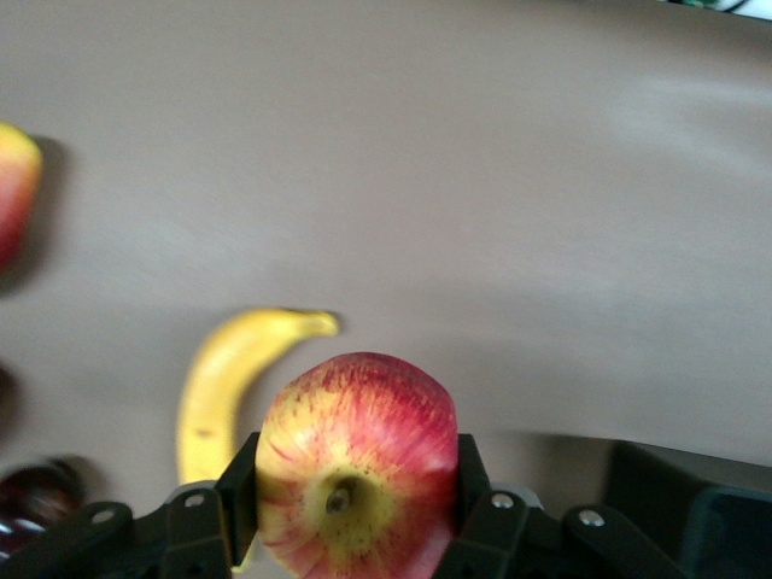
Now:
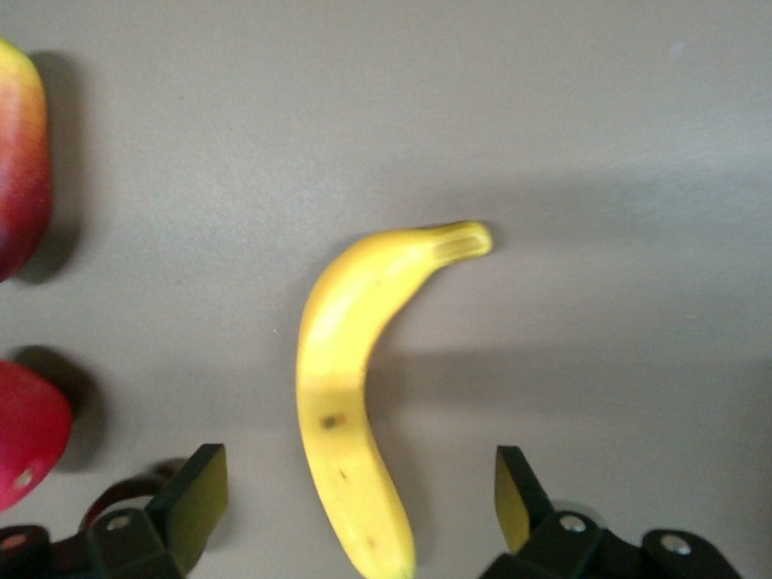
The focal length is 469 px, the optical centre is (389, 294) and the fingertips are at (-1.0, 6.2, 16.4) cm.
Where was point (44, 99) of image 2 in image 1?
[40, 174]
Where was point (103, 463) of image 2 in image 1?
[4, 454]
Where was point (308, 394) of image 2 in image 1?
[193, 412]
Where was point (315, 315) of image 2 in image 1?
[207, 357]
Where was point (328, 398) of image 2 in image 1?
[207, 416]
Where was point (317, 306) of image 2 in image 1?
[210, 352]
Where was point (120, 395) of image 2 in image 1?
[36, 399]
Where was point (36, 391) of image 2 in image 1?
out of view
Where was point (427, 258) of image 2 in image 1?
[293, 332]
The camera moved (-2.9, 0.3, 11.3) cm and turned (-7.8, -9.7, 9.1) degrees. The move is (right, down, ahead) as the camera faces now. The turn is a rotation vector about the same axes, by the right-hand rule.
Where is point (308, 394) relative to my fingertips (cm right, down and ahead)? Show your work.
Same point in image 1: (193, 412)
Lens distortion: small
With the camera's turn undone = (193, 412) rotated by (7.8, 9.7, -9.1) degrees = (299, 363)
Disparity in y = 363 - 394 = -31 px
Pixels from centre = 363 - 294 = 69 px
Depth = (focal length * move down - pixels from centre * move ahead) / disparity = (469 * 0.3 - 69 * 11.3) / (-31) = (140.7 - 779.7) / (-31) = -639 / (-31) = 20.6 cm
Right of the camera = (x - centre x) * depth / focal length = (308 - 389) * 20.6 / 469 = -3.6 cm
Down from the camera = (y - centre y) * depth / focal length = (394 - 294) * 20.6 / 469 = 4.4 cm
Offset = (right, down, depth) - fingertips = (-3.6, 4.4, 20.6) - (-1.0, 6.2, 16.4) = (-2.6, -1.8, 4.2) cm
Between the fingers? no
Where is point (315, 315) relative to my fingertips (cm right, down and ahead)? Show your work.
Same point in image 1: (207, 357)
Lens distortion: small, but the point shifts too little to triangulate reliably
Depth ≈ 20.8 cm
Right of the camera = (x - centre x) * depth / focal length = (315 - 389) * 20.8 / 469 = -3.3 cm
Down from the camera = (y - centre y) * depth / focal length = (315 - 294) * 20.8 / 469 = 0.9 cm
Offset = (right, down, depth) - fingertips = (-3.3, 0.9, 20.8) - (-1.0, 6.2, 16.4) = (-2.3, -5.3, 4.4) cm
Between the fingers? no
